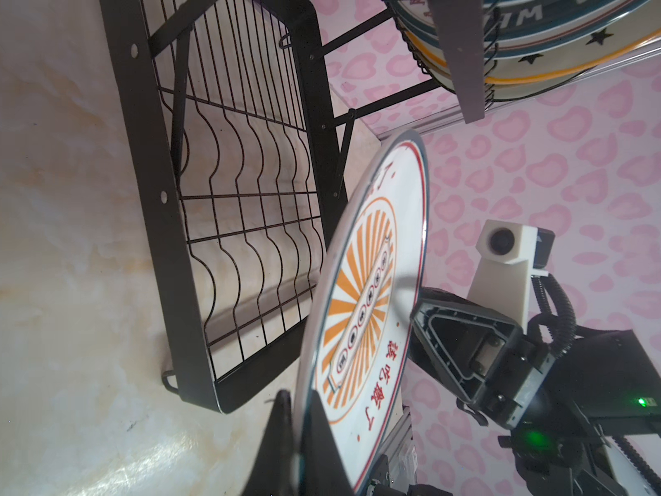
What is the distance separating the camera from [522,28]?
181 mm

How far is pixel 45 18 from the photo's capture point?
175 mm

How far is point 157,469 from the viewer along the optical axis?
8.37 inches

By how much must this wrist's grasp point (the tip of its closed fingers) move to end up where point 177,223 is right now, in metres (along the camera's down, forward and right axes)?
(-0.067, 0.085, -0.092)

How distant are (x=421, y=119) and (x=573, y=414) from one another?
2.393 feet

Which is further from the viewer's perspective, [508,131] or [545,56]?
[508,131]

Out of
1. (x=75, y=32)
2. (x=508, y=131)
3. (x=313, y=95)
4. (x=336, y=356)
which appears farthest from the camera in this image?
(x=508, y=131)

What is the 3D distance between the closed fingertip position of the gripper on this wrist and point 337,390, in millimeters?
52

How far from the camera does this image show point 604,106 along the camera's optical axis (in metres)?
0.667

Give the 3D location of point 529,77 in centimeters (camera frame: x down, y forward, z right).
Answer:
(-11.1, 21.3, 13.6)

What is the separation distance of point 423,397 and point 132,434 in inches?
30.08

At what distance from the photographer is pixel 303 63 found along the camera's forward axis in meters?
0.417

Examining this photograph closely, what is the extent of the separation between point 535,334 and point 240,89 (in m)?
0.367

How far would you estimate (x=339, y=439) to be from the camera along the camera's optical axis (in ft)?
0.480

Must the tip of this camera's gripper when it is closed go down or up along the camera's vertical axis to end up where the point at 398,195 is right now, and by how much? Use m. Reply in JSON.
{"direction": "up", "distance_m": 0.079}

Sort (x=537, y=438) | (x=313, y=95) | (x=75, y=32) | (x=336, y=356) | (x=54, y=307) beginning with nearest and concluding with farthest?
(x=336, y=356), (x=54, y=307), (x=75, y=32), (x=537, y=438), (x=313, y=95)

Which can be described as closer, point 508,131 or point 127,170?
point 127,170

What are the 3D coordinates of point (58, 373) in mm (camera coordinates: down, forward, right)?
(79, 164, -183)

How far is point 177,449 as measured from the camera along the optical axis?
0.754 ft

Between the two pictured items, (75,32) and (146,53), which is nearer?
(146,53)

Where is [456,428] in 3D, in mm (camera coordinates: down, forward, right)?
(434, 762, 318)

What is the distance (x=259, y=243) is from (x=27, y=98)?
22.1cm

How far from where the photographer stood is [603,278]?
65.9 cm

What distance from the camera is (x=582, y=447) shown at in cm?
25.6

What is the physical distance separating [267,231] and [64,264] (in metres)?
0.194

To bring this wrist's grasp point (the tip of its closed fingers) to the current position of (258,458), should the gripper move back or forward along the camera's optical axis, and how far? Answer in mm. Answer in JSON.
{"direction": "back", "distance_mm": 29}

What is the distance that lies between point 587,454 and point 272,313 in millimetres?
312
